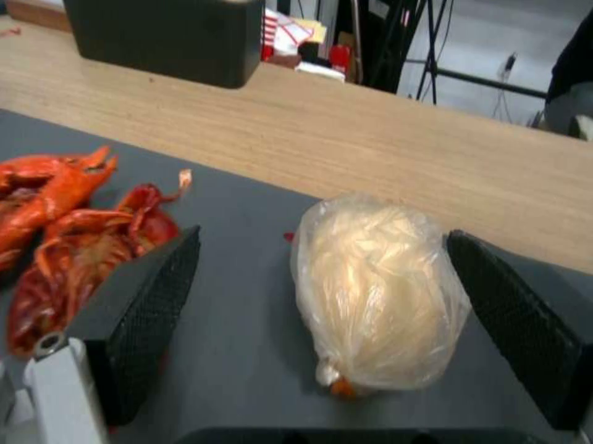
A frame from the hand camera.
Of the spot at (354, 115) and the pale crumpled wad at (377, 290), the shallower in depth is the pale crumpled wad at (377, 290).
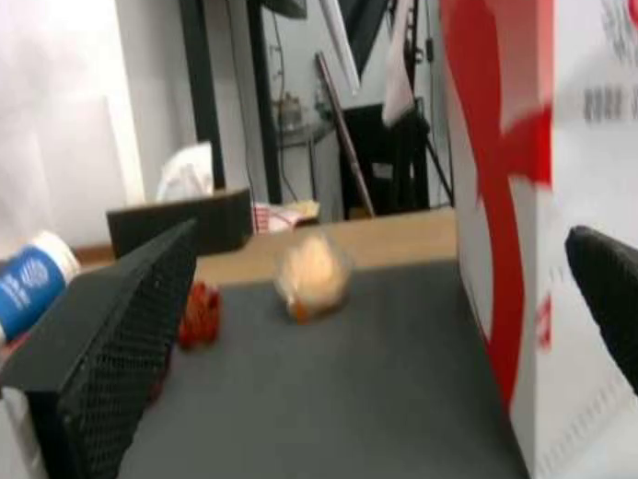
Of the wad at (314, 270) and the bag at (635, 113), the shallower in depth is the bag.
